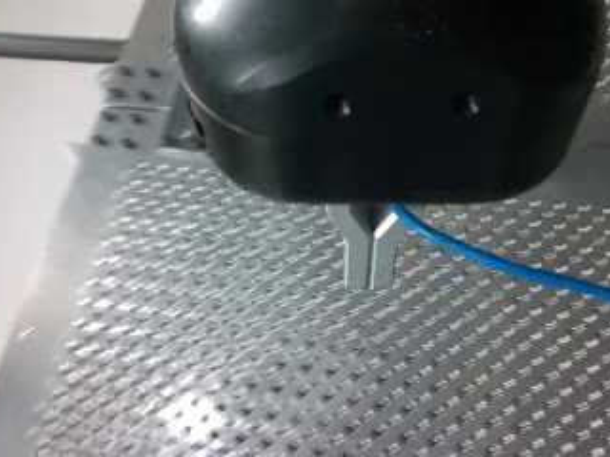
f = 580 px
depth from camera for pixel column 107, row 178
(in millimeters) Just the number. 559
What is the distance between the camera and pixel column 401, row 349, in millimeters? Just the number. 444
What's the distance from my viewpoint to pixel column 79, row 362, in millimeters? Just the number. 472
At what distance from the camera does pixel column 218, row 421 appear, in millimeters? Just the number. 436
